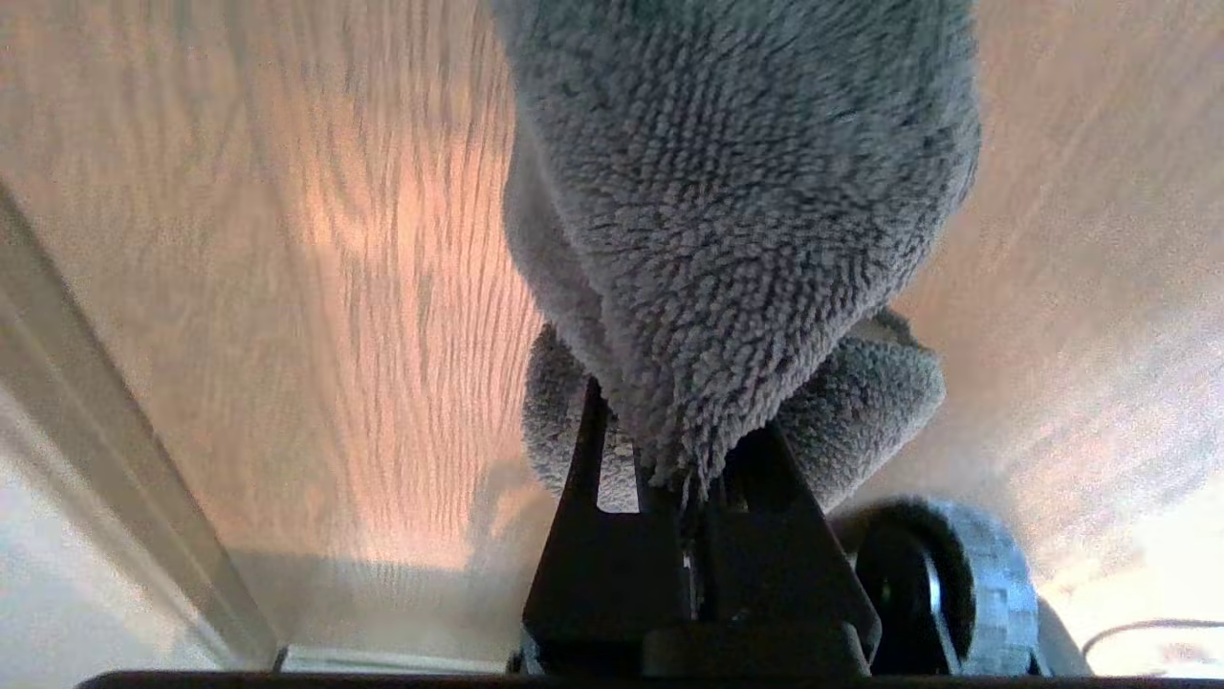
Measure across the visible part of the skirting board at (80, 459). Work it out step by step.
True size ≈ 8.4 cm
Endpoints: (39, 484), (147, 420)
Size in the image = sqrt((147 - 39)^2 + (484 - 420)^2) = 126 px
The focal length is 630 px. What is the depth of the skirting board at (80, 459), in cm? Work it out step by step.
Depth = focal length * true size / size in the image = 630 * 8.4 / 126 = 42.0 cm
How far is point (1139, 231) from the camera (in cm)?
30.8
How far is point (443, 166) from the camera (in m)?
0.292
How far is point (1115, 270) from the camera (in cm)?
32.9
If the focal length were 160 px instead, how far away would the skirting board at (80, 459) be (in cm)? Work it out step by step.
Depth = focal length * true size / size in the image = 160 * 8.4 / 126 = 10.7 cm
